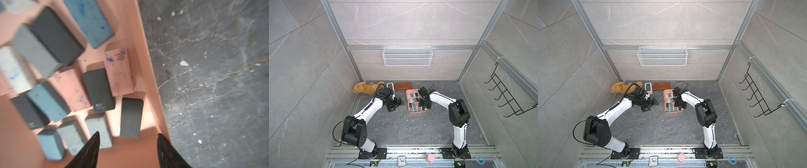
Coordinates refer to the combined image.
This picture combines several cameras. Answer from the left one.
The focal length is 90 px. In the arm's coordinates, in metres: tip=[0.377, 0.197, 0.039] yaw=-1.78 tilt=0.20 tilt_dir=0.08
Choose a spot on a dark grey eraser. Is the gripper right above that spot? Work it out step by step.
Dark grey eraser: at (130, 117)
Spot straight below the gripper: (131, 121)
Error right in the picture: about -0.001 m
Error up in the picture: about 0.005 m
Picture right, in the arm's axes = (cos(yaw), sin(yaw)) = (cos(-1.78), sin(-1.78)) = (-0.208, -0.978)
Picture up, in the arm's axes = (-sin(yaw), cos(yaw)) = (0.978, -0.208)
Move = error right * picture right + error up * picture up = -0.001 * (-0.208, -0.978) + 0.005 * (0.978, -0.208) = (0.005, 0.000) m
Target = tip + move = (0.377, 0.197) + (0.005, 0.000) = (0.382, 0.197) m
Length of the move = sqrt(0.005^2 + 0.000^2) = 0.005 m
Lined up (within 0.02 m)? 0.005 < 0.02, so yes
